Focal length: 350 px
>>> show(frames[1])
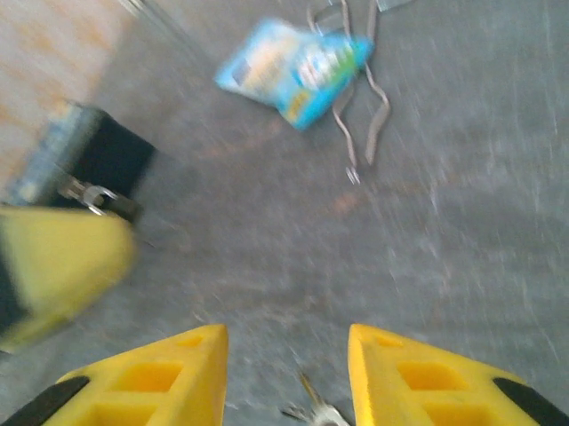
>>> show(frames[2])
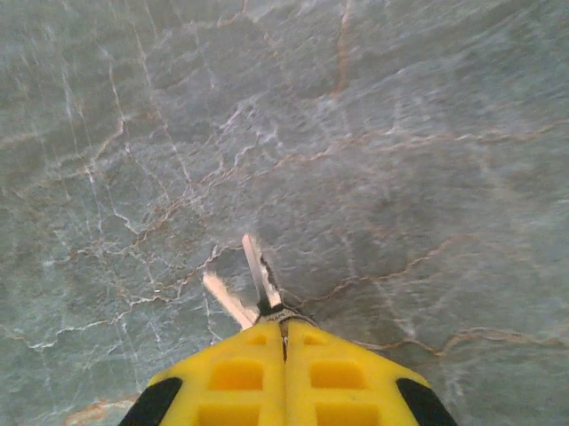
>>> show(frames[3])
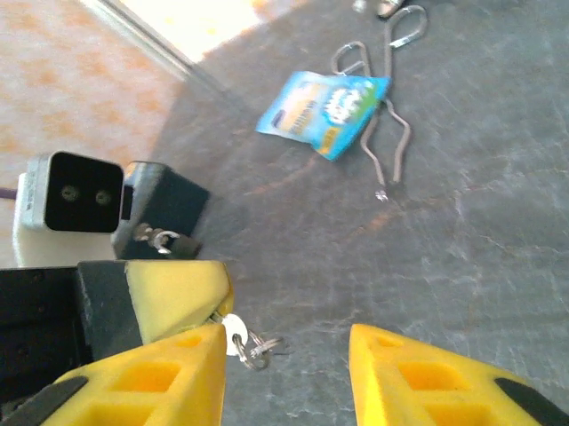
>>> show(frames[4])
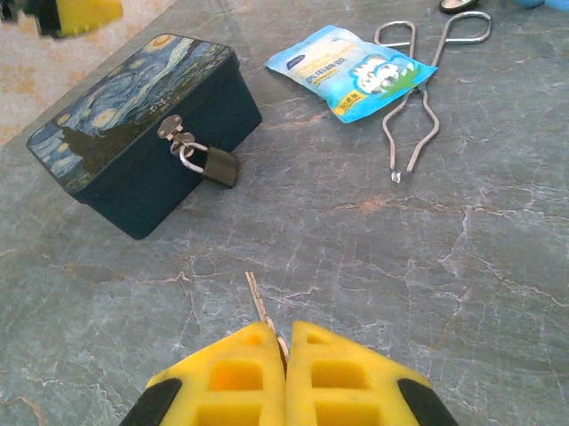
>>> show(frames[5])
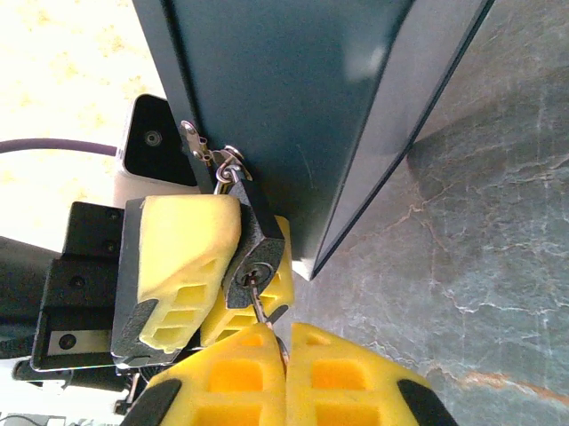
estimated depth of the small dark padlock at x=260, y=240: 0.094 meters
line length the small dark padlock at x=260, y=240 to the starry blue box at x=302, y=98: 0.038 meters
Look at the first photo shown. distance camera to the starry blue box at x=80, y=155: 0.350 meters
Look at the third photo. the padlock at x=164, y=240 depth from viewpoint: 0.424 meters
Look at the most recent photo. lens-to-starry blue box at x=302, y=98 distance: 0.084 meters
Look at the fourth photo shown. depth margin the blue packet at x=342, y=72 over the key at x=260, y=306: 0.090 meters
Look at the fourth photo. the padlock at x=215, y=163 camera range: 0.288 meters
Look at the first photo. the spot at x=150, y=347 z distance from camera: 0.077 meters
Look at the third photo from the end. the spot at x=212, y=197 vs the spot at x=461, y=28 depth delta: 0.165 meters
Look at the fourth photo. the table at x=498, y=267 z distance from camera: 0.196 meters
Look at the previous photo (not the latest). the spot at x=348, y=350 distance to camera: 0.075 meters
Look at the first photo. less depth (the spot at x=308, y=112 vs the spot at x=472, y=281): the spot at x=472, y=281
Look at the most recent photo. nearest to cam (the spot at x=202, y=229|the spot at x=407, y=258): the spot at x=202, y=229
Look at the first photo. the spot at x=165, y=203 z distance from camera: 0.365 meters
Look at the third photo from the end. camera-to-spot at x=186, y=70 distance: 0.800 meters
